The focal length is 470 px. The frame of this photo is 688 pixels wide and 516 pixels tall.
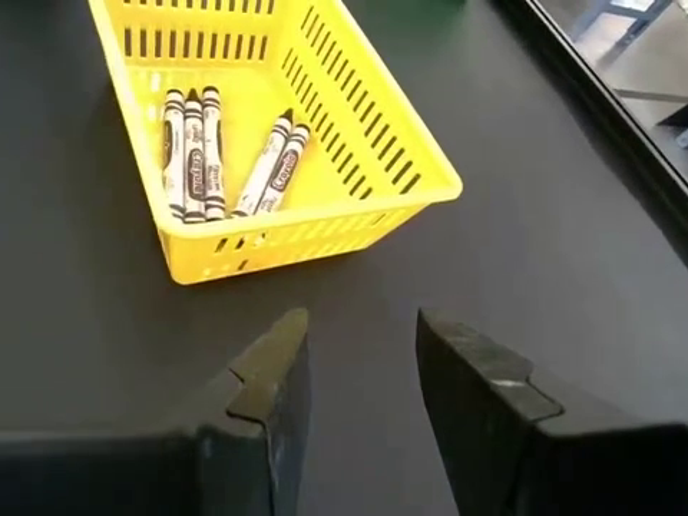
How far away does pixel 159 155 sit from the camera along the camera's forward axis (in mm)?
202

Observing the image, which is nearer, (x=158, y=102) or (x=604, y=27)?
(x=158, y=102)

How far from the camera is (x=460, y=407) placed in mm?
81

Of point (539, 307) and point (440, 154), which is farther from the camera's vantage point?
point (539, 307)

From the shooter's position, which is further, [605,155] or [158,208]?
[605,155]

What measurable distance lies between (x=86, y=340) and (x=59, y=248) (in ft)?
0.12

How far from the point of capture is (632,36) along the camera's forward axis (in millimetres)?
3247

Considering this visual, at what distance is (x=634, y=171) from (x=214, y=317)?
0.35 m

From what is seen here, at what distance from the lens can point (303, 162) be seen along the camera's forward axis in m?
0.23

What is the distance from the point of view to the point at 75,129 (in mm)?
194

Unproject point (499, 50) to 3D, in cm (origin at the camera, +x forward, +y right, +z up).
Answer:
(40.2, 13.1, 17.6)

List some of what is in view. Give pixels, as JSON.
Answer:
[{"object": "yellow basket", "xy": [288, 235]}]

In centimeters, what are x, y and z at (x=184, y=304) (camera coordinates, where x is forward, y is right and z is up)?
(17.2, -6.0, -1.7)

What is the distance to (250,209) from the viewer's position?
19.5cm

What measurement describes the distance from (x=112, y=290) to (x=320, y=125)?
13.0 centimetres

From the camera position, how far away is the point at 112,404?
0.475 feet

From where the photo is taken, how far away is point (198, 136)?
206 millimetres

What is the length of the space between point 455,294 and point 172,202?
13.6 cm
